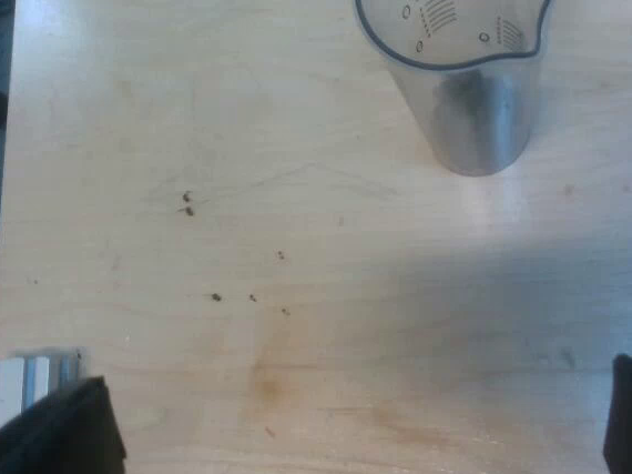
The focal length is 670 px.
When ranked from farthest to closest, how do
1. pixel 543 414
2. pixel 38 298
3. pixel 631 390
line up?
pixel 38 298, pixel 543 414, pixel 631 390

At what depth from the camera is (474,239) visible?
0.272 metres

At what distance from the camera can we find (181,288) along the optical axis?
12.00 inches

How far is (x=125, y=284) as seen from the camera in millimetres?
313

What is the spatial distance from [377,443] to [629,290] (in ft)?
0.373

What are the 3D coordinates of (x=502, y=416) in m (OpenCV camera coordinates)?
(0.072, 0.069, 0.256)

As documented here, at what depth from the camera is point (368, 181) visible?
0.951 ft

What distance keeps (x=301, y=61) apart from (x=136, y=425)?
17.9 cm

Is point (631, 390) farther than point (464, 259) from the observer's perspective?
No

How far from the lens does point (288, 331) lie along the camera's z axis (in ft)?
0.940

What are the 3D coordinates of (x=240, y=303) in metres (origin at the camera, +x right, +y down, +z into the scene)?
(-0.033, 0.029, 0.295)

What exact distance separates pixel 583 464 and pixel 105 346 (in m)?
0.208

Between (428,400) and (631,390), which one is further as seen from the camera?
(428,400)

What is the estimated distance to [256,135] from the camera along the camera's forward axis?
309mm

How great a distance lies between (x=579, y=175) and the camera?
266mm

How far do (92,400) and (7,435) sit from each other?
0.050 ft

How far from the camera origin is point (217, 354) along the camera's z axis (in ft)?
0.963

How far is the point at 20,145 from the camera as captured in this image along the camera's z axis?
344 millimetres

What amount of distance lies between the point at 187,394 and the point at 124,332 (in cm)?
4.3

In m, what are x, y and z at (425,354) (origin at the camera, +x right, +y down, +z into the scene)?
(0.044, 0.047, 0.269)

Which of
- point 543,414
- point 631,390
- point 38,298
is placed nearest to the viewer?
point 631,390

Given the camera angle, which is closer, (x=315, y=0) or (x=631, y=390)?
(x=631, y=390)

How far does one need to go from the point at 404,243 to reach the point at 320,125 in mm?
66
